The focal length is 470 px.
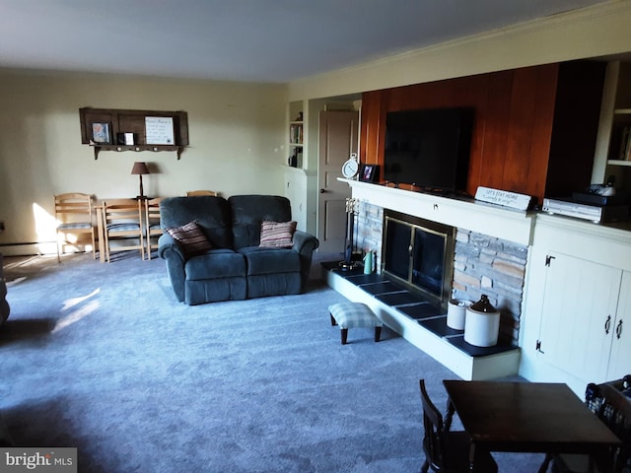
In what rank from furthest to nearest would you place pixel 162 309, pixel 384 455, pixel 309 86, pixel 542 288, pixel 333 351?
pixel 309 86
pixel 162 309
pixel 333 351
pixel 542 288
pixel 384 455

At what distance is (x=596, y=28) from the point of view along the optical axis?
2.51 meters

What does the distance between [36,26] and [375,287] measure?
3377mm

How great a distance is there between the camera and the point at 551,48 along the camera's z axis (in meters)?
2.77

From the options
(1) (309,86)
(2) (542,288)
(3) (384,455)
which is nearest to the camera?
(3) (384,455)

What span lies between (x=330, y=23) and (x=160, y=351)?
2.61 meters

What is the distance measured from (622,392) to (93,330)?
12.2 ft

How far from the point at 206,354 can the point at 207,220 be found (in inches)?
74.0

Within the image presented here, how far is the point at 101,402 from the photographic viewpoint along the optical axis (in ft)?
9.54

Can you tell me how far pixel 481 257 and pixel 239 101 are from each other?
180 inches

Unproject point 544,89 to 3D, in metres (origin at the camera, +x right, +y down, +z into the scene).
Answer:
(1.43, -0.92, 2.96)

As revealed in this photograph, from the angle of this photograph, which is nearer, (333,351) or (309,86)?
(333,351)

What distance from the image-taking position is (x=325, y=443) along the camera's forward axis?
2.55 metres

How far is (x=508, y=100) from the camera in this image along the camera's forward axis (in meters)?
3.24

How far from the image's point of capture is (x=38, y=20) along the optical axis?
9.96 ft

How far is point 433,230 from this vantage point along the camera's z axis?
406 centimetres

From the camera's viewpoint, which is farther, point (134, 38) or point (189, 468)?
point (134, 38)

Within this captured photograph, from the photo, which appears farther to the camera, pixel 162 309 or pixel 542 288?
pixel 162 309

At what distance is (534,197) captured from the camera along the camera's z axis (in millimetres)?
3062

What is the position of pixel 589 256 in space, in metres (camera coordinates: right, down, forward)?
(1.58, 0.12, 2.73)

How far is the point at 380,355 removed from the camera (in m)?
3.57

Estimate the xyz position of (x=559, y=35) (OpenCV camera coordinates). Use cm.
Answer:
(140, -115, 272)

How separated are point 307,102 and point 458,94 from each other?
9.60 ft
